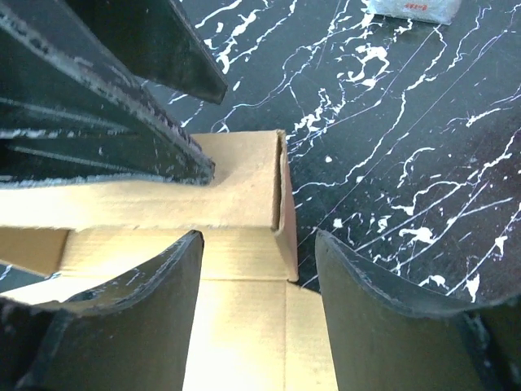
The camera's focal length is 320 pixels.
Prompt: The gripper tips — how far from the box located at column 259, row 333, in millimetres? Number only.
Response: 87

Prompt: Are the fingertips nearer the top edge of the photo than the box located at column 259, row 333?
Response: yes

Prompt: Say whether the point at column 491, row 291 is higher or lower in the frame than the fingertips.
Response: lower

